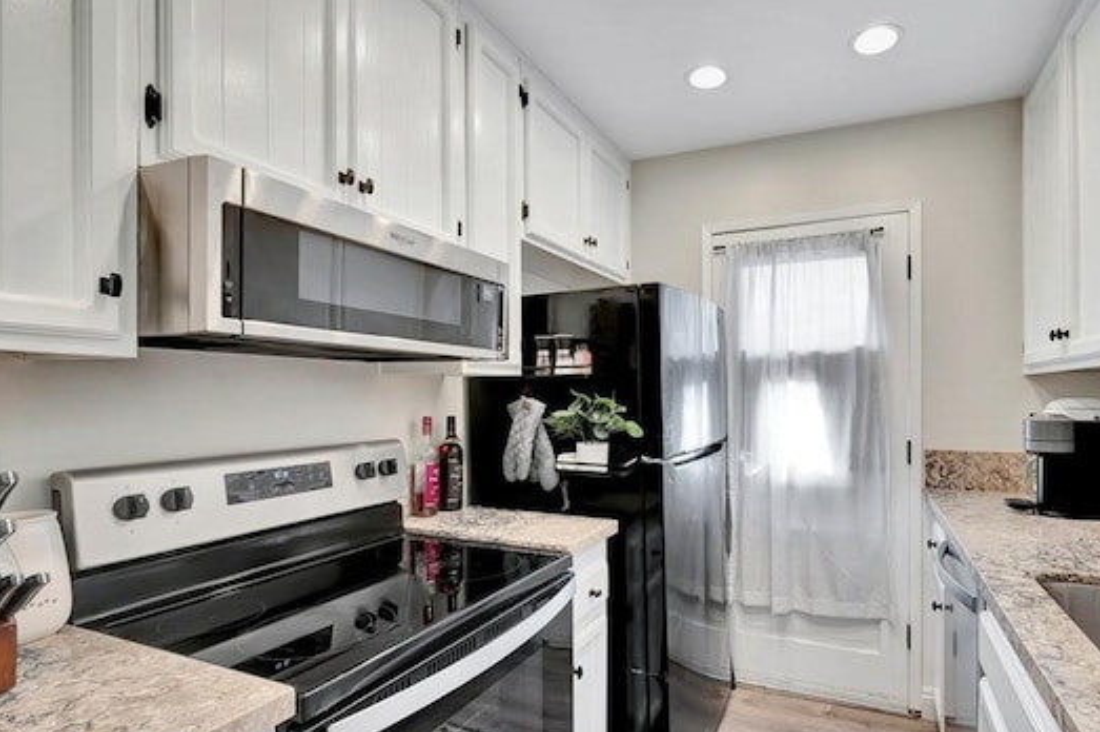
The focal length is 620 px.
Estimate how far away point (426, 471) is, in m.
1.950
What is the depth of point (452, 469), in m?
2.025
